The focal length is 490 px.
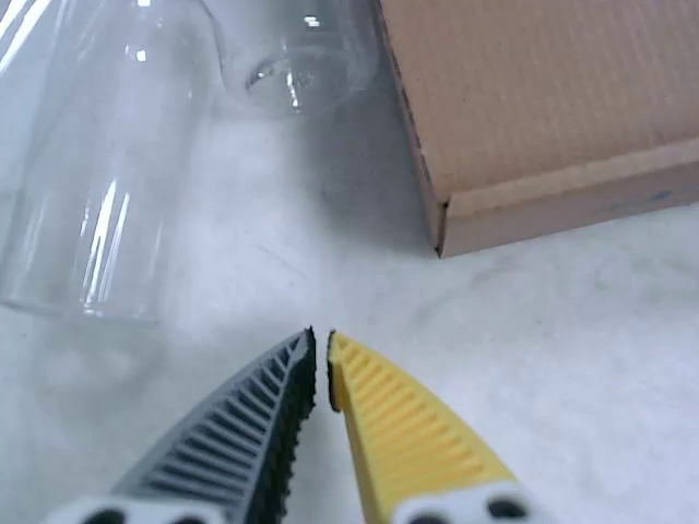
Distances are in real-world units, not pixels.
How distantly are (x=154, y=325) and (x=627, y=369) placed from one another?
140 mm

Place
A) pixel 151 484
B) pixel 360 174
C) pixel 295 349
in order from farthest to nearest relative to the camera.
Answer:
1. pixel 360 174
2. pixel 295 349
3. pixel 151 484

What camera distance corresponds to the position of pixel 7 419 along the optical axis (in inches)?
6.22

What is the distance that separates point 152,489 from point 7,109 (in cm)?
16.1

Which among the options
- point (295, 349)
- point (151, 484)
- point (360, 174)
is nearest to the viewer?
point (151, 484)

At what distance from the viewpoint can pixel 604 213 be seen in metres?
0.136

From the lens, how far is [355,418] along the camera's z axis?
10.2 centimetres

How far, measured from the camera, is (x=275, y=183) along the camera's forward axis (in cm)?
15.8

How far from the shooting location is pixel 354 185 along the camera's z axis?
0.155 m

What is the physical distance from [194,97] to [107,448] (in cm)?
11.6

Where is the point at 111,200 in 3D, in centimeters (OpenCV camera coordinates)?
(-8.0, -2.1, 16.5)

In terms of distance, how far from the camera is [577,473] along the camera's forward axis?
0.134 metres

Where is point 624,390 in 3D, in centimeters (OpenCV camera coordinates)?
(7.5, 3.5, 13.6)

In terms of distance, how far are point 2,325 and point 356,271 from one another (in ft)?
0.391

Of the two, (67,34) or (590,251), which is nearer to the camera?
(590,251)

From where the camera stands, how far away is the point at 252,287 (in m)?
0.154

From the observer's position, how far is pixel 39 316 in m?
0.162

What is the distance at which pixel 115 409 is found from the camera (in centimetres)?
15.3

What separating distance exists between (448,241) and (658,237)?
0.062 metres

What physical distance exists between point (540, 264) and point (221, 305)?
0.318 ft

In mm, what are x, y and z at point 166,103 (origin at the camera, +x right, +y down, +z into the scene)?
(-63, -54, 168)

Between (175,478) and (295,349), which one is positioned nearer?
(175,478)
